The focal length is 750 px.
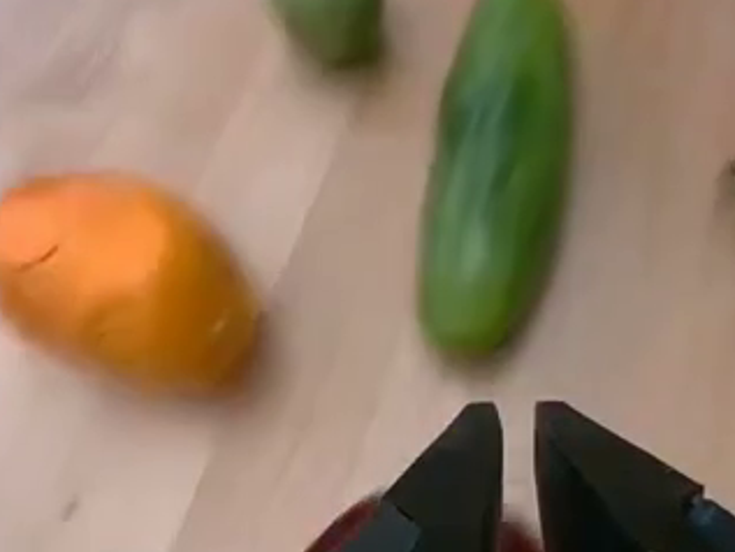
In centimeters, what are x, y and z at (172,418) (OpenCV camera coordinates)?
(-6.4, 4.7, 25.3)

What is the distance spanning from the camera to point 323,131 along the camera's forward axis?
11.71 inches

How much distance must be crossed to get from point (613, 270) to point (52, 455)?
197 millimetres

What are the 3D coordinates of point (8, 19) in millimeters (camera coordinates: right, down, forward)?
(-157, -112, 352)

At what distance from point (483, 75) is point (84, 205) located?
130 millimetres

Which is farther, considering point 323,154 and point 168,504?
point 323,154

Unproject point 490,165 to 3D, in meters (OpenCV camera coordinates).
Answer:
(0.038, -0.034, 0.231)

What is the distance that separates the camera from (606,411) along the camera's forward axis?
0.229 m

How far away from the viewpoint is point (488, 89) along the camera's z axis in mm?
245

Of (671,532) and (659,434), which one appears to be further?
(659,434)

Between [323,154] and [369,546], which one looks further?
[323,154]

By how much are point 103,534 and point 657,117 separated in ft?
0.789

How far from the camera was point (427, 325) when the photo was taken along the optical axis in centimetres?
23.2

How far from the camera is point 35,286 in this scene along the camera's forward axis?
218 millimetres

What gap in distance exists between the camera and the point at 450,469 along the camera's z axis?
0.262ft

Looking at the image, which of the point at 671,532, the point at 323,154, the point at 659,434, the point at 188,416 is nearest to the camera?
the point at 671,532

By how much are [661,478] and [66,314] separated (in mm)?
183

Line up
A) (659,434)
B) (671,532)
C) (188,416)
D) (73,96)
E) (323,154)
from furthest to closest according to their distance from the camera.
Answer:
1. (73,96)
2. (323,154)
3. (188,416)
4. (659,434)
5. (671,532)

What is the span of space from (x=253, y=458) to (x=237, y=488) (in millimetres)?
10

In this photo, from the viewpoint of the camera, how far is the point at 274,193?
28.7 centimetres

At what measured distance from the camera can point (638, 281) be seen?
24.8cm

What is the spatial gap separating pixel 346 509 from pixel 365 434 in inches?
0.94

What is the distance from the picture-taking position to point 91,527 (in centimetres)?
24.0
